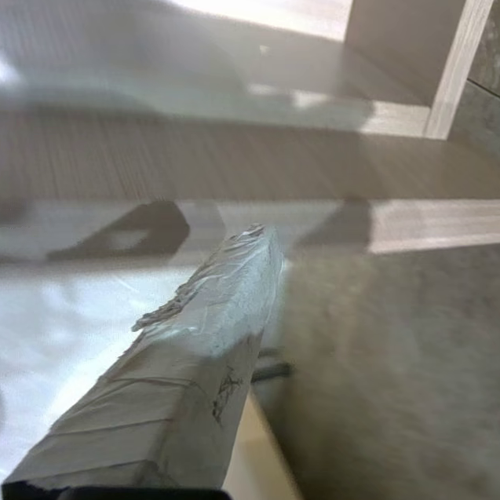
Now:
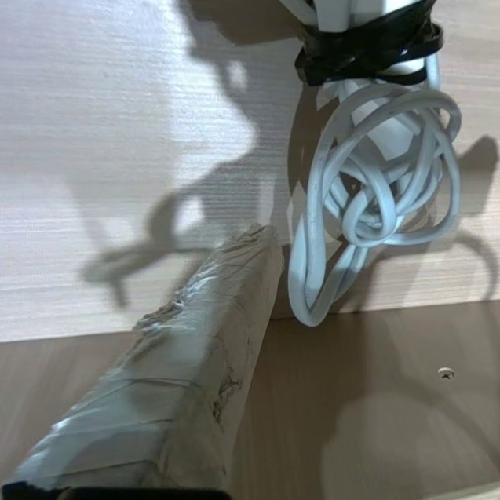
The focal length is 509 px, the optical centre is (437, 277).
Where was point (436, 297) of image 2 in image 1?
[260, 15]
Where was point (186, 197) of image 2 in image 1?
out of view
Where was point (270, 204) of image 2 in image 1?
out of view
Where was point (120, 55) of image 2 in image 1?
out of view
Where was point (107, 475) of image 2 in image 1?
on the gripper
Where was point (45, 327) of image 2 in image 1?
out of view
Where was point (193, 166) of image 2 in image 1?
out of view
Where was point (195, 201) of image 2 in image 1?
out of view
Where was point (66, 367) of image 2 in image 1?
out of view
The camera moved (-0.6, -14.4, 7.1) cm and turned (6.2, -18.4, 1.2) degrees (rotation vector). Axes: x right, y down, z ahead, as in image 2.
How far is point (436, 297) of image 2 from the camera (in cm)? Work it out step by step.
In image 1: (260, 15)
Lens distortion: small
With the camera's turn undone = (260, 15) rotated by (-6.2, 18.4, -1.2) degrees = (430, 95)
Parallax in y = 95 - 297 = -202 px
Pixels from centre = 95 - 277 = -182 px
Depth = (focal length * move down - pixels from centre * move ahead) / parallax = (509 * (-14.4) - (-182) * 7.1) / (-202) = (-7329.6 - (-1292.2)) / (-202) = -6037.4 / (-202) = 29.9 cm
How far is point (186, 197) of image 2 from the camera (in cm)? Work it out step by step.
In image 1: out of view, so can't triangulate
Depth ≈ 22.3 cm
